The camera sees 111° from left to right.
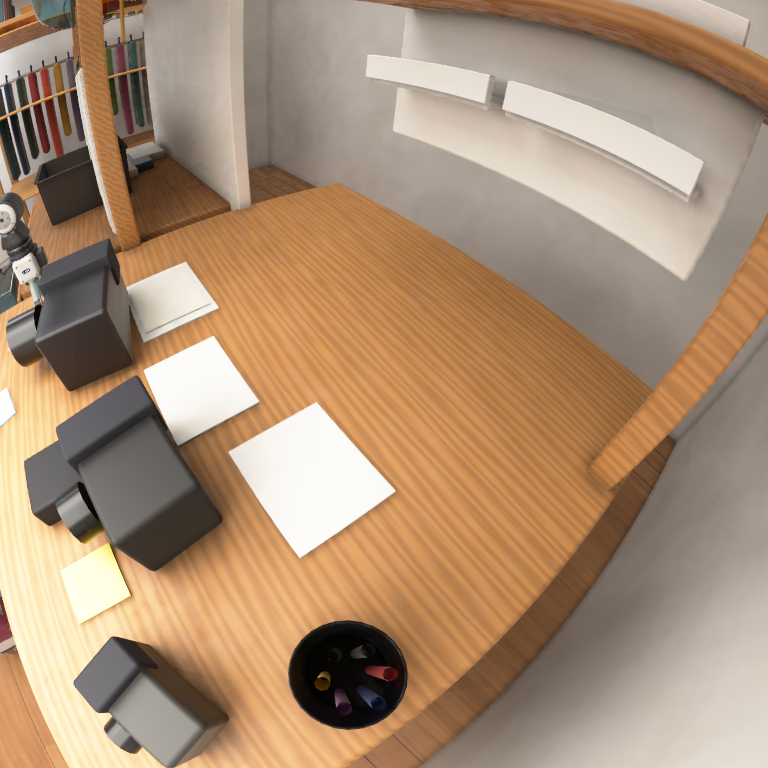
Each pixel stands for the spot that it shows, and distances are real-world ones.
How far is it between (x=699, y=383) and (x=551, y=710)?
93.1 cm

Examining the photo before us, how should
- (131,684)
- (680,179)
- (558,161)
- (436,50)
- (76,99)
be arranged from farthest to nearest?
(76,99) > (436,50) > (558,161) > (680,179) > (131,684)

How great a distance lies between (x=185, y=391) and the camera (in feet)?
1.853

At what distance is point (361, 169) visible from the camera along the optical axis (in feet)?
9.986

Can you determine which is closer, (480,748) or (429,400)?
(429,400)

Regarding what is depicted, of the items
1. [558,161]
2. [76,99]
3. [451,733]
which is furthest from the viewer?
[76,99]

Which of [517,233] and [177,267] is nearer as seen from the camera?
[177,267]

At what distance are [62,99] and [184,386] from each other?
306.0cm

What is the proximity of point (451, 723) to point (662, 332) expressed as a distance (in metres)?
2.083

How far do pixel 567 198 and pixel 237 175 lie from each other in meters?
0.836

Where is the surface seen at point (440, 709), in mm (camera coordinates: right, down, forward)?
(199, 1144, 1048)

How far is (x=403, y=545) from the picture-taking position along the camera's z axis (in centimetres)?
45.2

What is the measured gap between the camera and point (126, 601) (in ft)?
1.164

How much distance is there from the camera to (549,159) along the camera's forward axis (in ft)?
1.668

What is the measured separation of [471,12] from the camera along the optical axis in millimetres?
431

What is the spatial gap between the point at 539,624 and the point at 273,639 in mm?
1343

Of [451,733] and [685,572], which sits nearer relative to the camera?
[685,572]

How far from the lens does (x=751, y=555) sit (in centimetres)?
51.1

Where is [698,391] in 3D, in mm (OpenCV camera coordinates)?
(355, 8, 347)

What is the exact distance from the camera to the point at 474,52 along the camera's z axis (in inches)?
19.13

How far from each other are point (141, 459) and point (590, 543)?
1763 millimetres

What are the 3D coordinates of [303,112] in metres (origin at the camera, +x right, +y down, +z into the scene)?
(-0.799, -2.693, 3.222)

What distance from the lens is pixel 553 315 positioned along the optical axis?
791 millimetres
